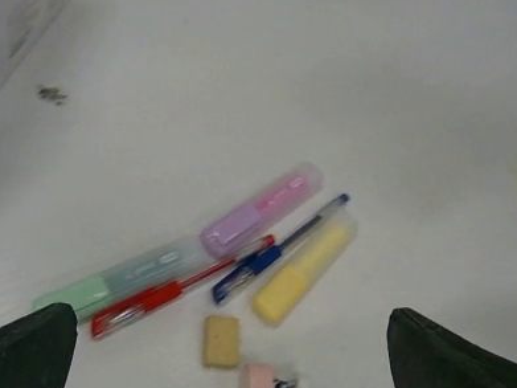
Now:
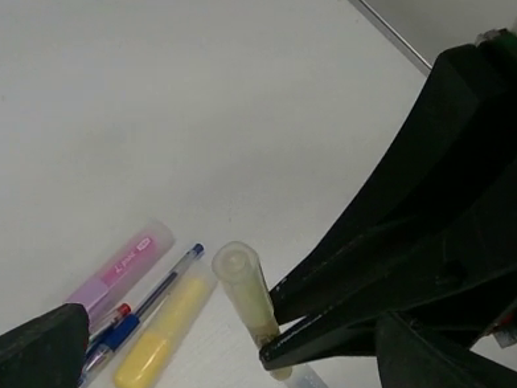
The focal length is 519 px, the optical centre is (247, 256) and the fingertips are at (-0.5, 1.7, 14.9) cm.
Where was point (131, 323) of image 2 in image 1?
[274, 254]
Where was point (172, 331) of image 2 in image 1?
[310, 270]
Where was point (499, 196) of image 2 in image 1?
out of view
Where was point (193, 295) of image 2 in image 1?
[334, 241]
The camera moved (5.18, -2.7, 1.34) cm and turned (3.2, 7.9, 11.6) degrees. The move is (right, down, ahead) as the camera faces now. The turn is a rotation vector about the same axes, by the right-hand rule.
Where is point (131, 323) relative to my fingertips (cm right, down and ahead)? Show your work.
Same point in image 1: (274, 254)
Lens distortion: small
Without the rotation = (274, 254) rotated by (-3.2, -7.9, -11.6) degrees = (205, 285)
Parallax in x = 205 − 131 = 74 px
Pixels from centre = 205 − 247 = -42 px
Depth = (focal length × move right − pixels from centre × move ahead) ÷ parallax = (519 × 5.18 − (-42) × 1.34) ÷ 74 = (2688.42 − (-56.28)) ÷ 74 = 2744.7 ÷ 74 = 37.1 cm
Right of the camera = (x − centre x) × depth ÷ focal length = (131 − 247) × 37.1 ÷ 519 = -8.3 cm
Down from the camera = (y − centre y) × depth ÷ focal length = (323 − 256) × 37.1 ÷ 519 = 4.8 cm
From the fingertips = (right, down, depth) − fingertips = (-8.3, 4.8, 37.1) − (-0.5, 1.7, 14.9) = (-7.8, 3.1, 22.2) cm
Would closing now pinch that exact spot? no
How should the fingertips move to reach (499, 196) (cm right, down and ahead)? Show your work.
Same point in image 1: out of view, so can't triangulate
Depth ≈ 13.3 cm
Right of the camera = (x − centre x) × depth ÷ focal length = (499 − 247) × 13.3 ÷ 519 = 6.5 cm
Down from the camera = (y − centre y) × depth ÷ focal length = (196 − 256) × 13.3 ÷ 519 = -1.5 cm
From the fingertips = (right, down, depth) − fingertips = (6.5, -1.5, 13.3) − (-0.5, 1.7, 14.9) = (7.0, -3.2, -1.6) cm
Would closing now pinch that exact spot? no
